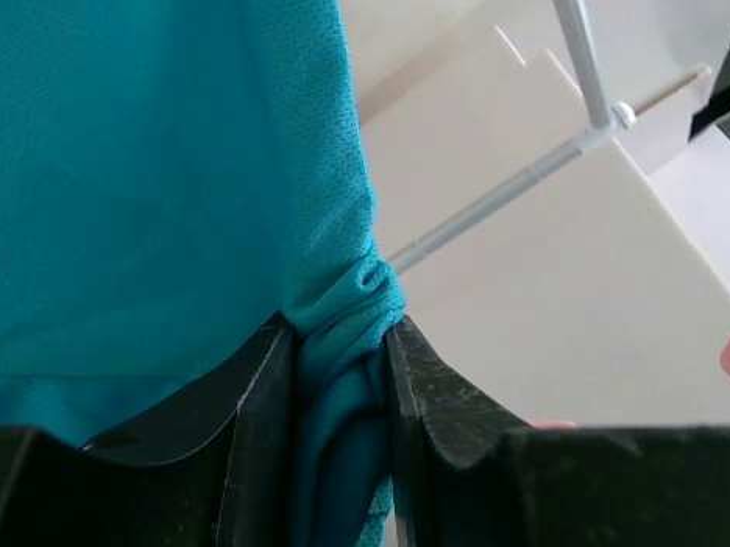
camera depth of the surface at (x=629, y=257) ... 73.6 centimeters.
camera depth of the surface at (x=248, y=499) ... 8.3 centimeters.
camera depth of the surface at (x=142, y=42) ... 13.0 centimeters.
camera depth of the surface at (x=284, y=315) ... 13.0 centimeters.
camera depth of the surface at (x=178, y=256) ... 15.7 centimeters.
camera depth of the surface at (x=691, y=114) ... 160.3 centimeters.
